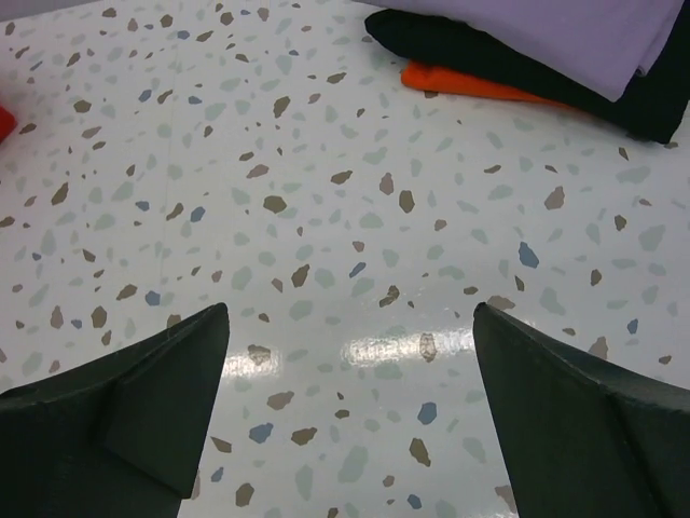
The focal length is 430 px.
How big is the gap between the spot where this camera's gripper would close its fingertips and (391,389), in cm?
17.0

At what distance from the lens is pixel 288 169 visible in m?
0.373

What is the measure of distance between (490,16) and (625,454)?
321 mm

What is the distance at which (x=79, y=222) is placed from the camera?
1.274 ft

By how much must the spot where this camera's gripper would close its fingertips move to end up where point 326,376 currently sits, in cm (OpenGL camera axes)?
(-1.9, -6.3, -16.2)

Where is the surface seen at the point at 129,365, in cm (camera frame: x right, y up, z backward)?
(-4.8, -2.1, -9.0)

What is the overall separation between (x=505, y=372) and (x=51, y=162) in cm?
47.4

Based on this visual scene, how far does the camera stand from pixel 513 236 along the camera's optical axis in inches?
12.76

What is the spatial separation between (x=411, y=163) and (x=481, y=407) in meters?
0.199

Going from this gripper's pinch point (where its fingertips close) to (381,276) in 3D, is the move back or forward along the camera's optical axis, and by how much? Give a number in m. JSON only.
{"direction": "forward", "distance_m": 0.180}

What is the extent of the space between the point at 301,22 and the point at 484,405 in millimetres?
396

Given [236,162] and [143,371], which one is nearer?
[143,371]

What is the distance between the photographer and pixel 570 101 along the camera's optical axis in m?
0.325

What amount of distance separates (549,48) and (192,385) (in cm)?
31.5

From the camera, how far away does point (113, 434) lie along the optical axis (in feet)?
0.258

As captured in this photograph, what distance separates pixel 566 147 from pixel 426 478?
27.5cm

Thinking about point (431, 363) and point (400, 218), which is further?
point (400, 218)

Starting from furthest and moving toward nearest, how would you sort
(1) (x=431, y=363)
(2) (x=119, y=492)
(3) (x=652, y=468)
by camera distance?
1. (1) (x=431, y=363)
2. (2) (x=119, y=492)
3. (3) (x=652, y=468)

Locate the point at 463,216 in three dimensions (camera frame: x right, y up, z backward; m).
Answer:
(0.086, 0.039, -0.335)

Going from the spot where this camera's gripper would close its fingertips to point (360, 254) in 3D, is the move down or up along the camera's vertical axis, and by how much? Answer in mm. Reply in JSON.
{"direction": "up", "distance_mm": 27}

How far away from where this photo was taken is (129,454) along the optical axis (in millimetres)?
84

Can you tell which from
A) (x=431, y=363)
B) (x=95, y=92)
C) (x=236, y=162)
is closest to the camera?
(x=431, y=363)

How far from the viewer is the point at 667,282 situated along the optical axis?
29.7 centimetres

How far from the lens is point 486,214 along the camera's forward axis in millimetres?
333

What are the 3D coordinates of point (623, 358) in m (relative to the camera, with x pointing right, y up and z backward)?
(0.184, -0.063, -0.286)

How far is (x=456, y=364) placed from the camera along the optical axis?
0.986 ft
